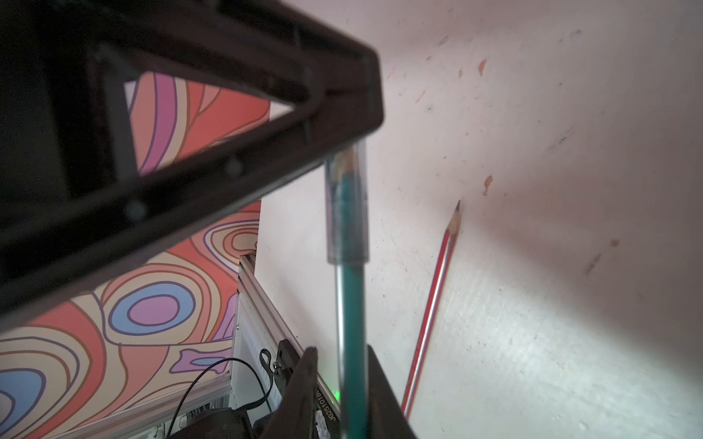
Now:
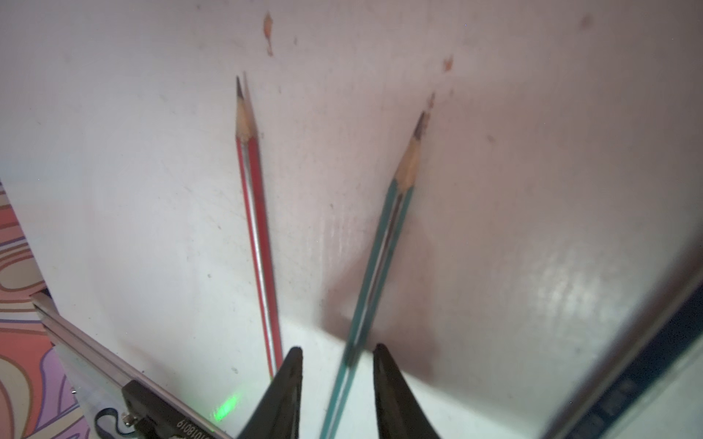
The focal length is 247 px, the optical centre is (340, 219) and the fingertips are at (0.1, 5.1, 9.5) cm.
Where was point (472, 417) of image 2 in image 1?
out of view
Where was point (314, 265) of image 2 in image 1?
[472, 321]
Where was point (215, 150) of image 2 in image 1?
[423, 227]
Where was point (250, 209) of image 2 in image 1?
[437, 269]
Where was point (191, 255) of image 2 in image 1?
[375, 278]
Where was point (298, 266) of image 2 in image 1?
[460, 317]
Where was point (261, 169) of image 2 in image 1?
[453, 250]
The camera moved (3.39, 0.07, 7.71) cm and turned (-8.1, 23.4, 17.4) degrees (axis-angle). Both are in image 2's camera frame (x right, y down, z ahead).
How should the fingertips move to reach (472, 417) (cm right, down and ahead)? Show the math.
In image 1: out of view, so can't triangulate
Depth by eye ≈ 8.9 cm
Right of the camera ≈ 4.8 cm
Down from the camera ≈ 6.7 cm
From the fingertips = (right, down, depth) - fingertips = (4.8, 6.7, 8.9) - (0.1, 5.1, 9.5) = (4.7, 1.6, -0.6) cm
Would the fingertips close on that exact spot? maybe
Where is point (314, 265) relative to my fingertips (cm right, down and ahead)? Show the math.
In image 1: (472, 321)
Lens distortion: small
With the camera's turn undone = (472, 321) rotated by (8.1, -23.4, -17.4) degrees = (374, 249)
Shift in x = 374 - 314 = 60 px
Pixels from centre = 374 - 340 = 34 px
Depth = (focal length * move right - pixels from centre * move ahead) / shift = (247 * 3.39 - 34 * 7.71) / 60 = (837.33 - 262.14) / 60 = 575.19 / 60 = 9.6 cm
Right of the camera = (x - centre x) * depth / focal length = (314 - 340) * 9.6 / 247 = -1.0 cm
Down from the camera = (y - centre y) * depth / focal length = (265 - 219) * 9.6 / 247 = 1.8 cm
From the fingertips = (right, down, depth) - fingertips = (-1.0, 1.8, 9.6) - (0.1, 5.1, 9.5) = (-1.1, -3.3, 0.1) cm
Would the fingertips close on that exact spot? no
